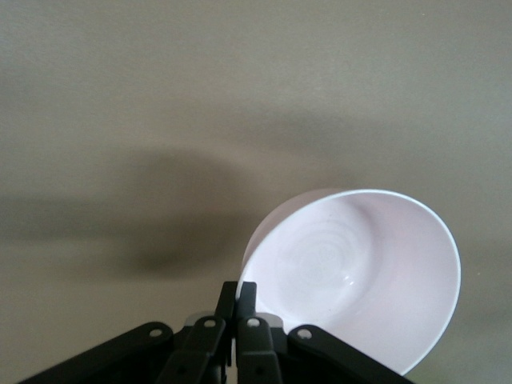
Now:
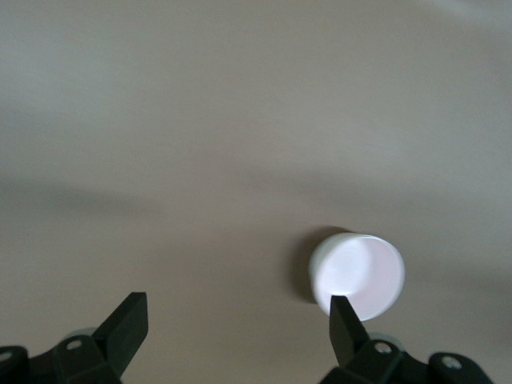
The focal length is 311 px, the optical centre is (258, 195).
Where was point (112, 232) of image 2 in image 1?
out of view
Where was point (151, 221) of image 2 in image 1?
[31, 217]
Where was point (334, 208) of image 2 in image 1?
[322, 166]
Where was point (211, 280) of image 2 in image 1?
[150, 290]
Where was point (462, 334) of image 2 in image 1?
[470, 299]
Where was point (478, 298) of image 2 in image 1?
[490, 257]
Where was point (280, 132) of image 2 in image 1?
[231, 50]
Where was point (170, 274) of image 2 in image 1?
[82, 292]
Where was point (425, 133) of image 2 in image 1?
[445, 44]
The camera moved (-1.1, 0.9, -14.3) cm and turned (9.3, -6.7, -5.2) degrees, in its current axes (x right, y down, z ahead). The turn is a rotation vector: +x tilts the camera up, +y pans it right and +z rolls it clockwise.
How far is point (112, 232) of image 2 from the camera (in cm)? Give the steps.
Match in image 1: out of view, so can't triangulate
Depth: about 37.9 cm
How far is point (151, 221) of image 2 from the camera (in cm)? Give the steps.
Match in image 1: (31, 217)
Lens distortion: small
Corrected for the turn = (31, 217) rotated by (-9.3, 6.7, 5.2) degrees = (76, 247)
Parallax in x = 76 - 151 = -75 px
Pixels from centre = 76 - 258 = -182 px
Depth = (focal length * move right - pixels from centre * move ahead) / parallax = (311 * (-1.1) - (-182) * (-14.3)) / (-75) = (-342.1 - 2602.6) / (-75) = -2944.7 / (-75) = 39.3 cm
